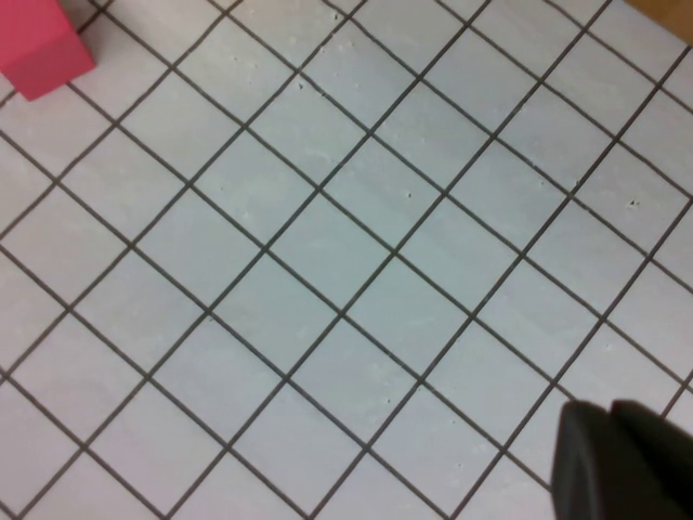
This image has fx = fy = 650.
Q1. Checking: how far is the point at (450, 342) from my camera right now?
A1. 0.309 meters

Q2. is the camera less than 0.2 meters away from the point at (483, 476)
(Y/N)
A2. N

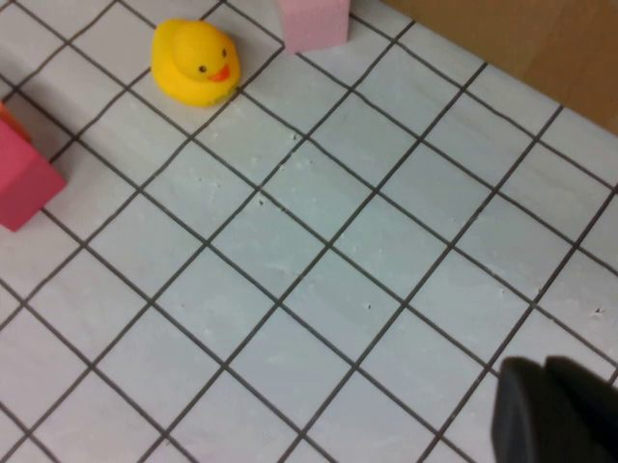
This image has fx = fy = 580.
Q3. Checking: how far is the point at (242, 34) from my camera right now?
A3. 0.340 meters

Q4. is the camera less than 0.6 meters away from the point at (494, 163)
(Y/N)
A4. Y

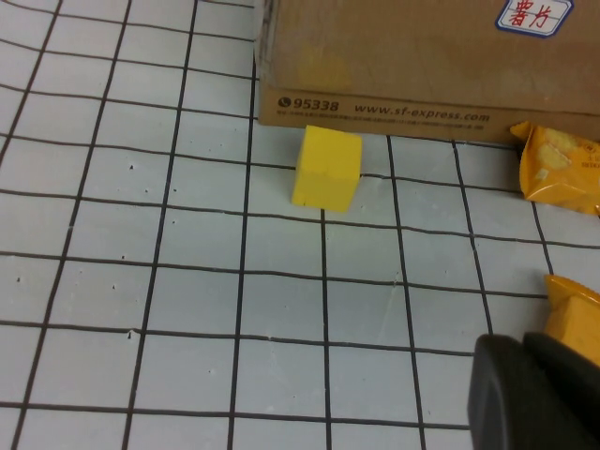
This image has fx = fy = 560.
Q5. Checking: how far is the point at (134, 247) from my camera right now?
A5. 0.326 meters

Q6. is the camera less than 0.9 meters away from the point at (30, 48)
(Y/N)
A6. Y

